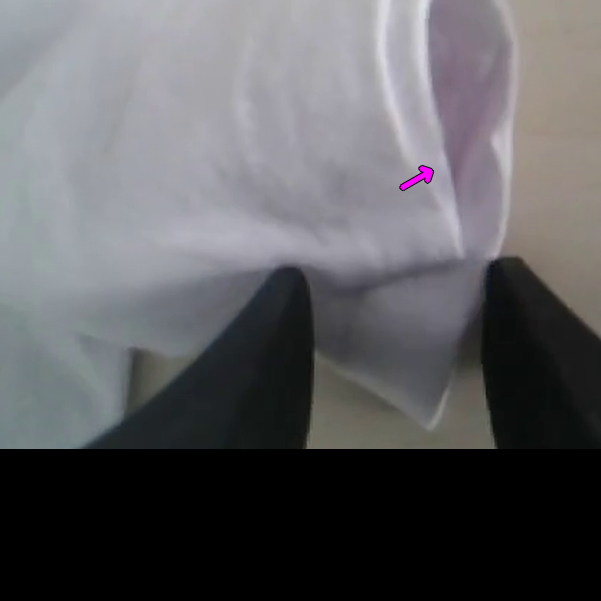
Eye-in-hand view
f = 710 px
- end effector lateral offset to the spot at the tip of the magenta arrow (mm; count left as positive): -3
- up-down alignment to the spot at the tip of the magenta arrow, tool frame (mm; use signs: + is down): -30
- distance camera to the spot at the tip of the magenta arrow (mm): 105
